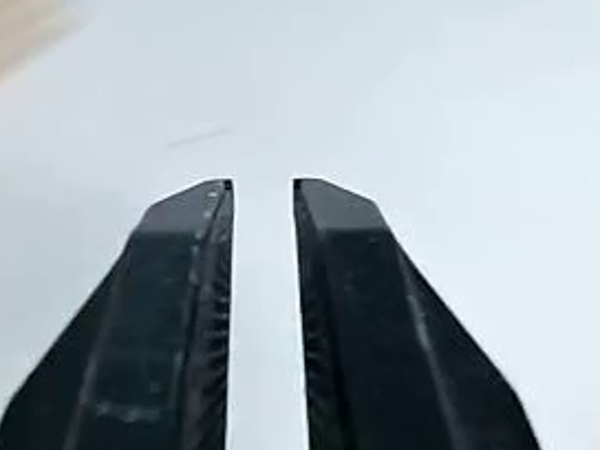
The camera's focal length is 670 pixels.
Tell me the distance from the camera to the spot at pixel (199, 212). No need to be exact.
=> The spot at pixel (199, 212) sits 77mm from the camera.
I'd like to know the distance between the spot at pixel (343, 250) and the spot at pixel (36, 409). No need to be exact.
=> The 3D distance between the spot at pixel (343, 250) and the spot at pixel (36, 409) comes to 34mm.
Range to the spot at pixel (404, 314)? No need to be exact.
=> The spot at pixel (404, 314) sits 67mm from the camera.
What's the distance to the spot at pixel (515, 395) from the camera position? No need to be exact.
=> In this image, the depth of the spot at pixel (515, 395) is roughly 63mm.
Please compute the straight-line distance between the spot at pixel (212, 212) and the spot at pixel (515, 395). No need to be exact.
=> The segment joining the spot at pixel (212, 212) and the spot at pixel (515, 395) has a length of 36mm.
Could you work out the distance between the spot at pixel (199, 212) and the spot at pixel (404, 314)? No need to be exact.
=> The vector from the spot at pixel (199, 212) to the spot at pixel (404, 314) has a length of 26mm.
